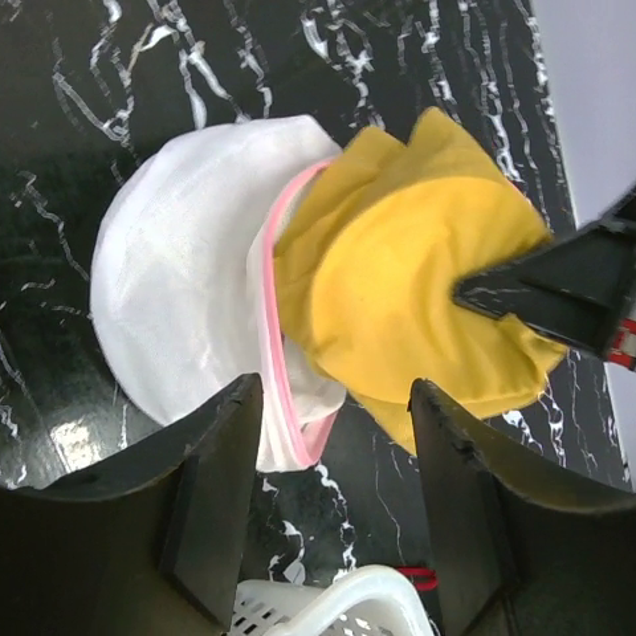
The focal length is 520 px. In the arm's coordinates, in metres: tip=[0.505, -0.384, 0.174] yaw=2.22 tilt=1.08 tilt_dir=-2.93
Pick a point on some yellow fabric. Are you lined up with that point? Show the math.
Yellow fabric: at (400, 219)
Where the gripper would land, going straight down: (189, 375)
Error right in the image: about 0.084 m
Error up in the image: about 0.076 m
Image right, in the arm's axes = (cos(yaw), sin(yaw)) = (cos(2.22), sin(2.22)) = (-0.605, 0.797)
Image up, in the arm's axes = (-sin(yaw), cos(yaw)) = (-0.797, -0.605)
Move = error right * image right + error up * image up = 0.084 * (-0.605, 0.797) + 0.076 * (-0.797, -0.605) = (-0.111, 0.021) m
Target = tip + move = (0.505, -0.384) + (-0.111, 0.021) = (0.394, -0.363) m
Length of the move = sqrt((-0.111)^2 + 0.021^2) = 0.113 m
Lined up (within 0.02 m)? 0.113 >= 0.02, so no
